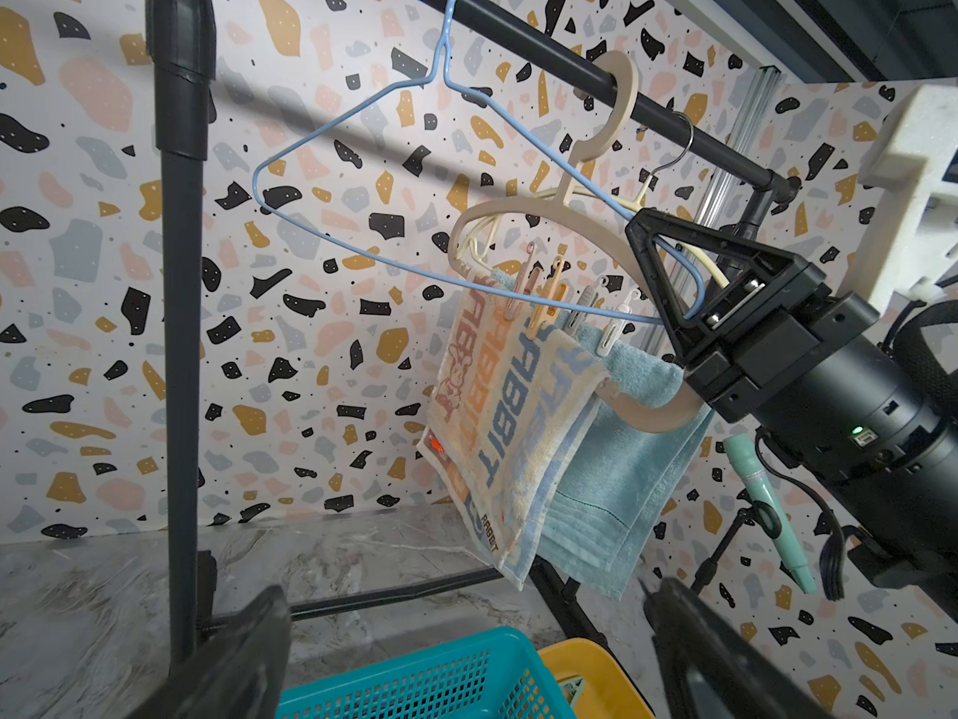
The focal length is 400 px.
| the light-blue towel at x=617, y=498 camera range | 38 centimetres |
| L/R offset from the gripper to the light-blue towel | right by 14 centimetres |
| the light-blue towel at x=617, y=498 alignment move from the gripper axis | right by 14 centimetres; down by 18 centimetres |
